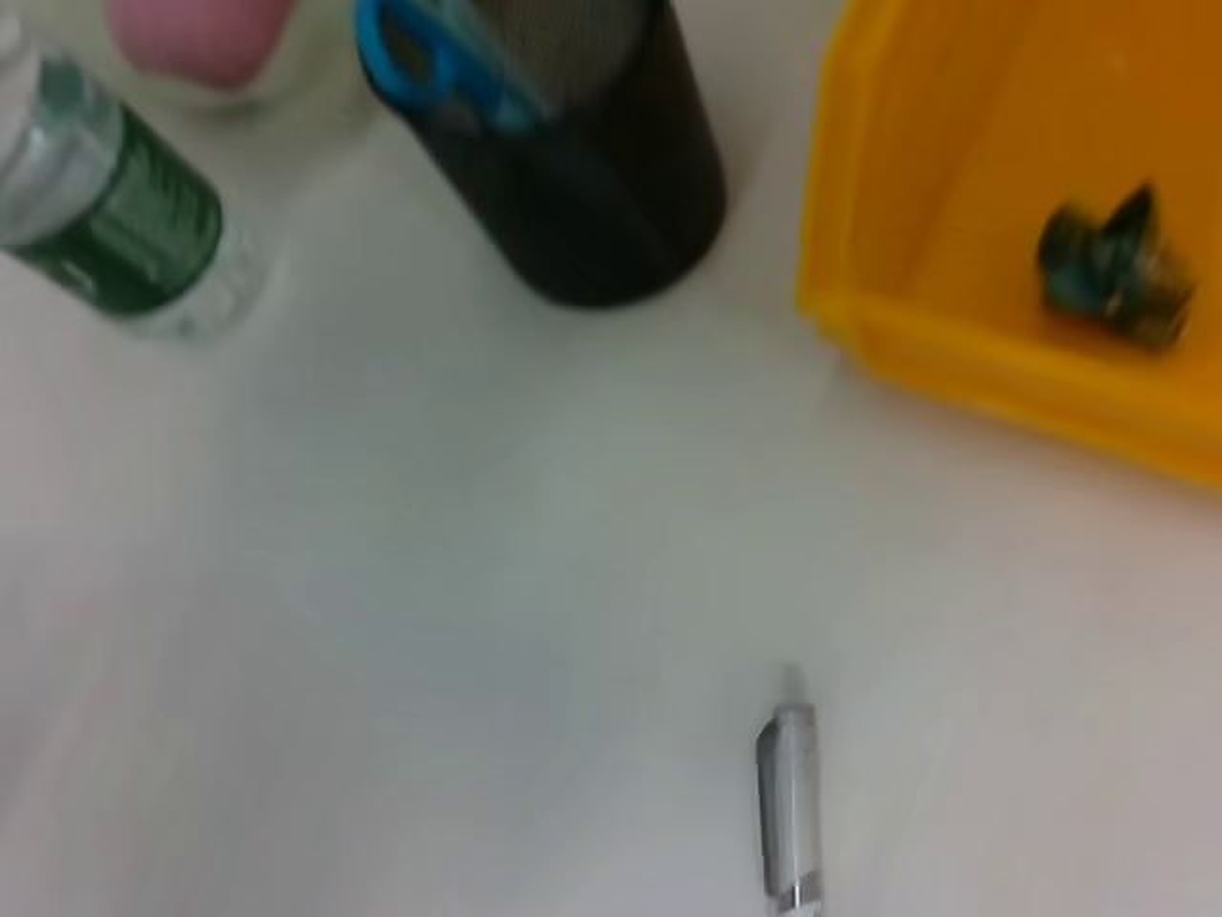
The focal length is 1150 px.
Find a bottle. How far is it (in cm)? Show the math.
Pixel: (107, 211)
Edges: (29, 265), (150, 129)
Apparent size = √((150 - 29)² + (265 - 129)²) = 182 px
Actual size ≈ 5.5 cm
Depth = focal length · actual size / apparent size = 1150 · 5.5 / 182 = 34.8 cm
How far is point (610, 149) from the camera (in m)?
0.301
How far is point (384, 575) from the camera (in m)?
0.365
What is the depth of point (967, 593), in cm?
32.1
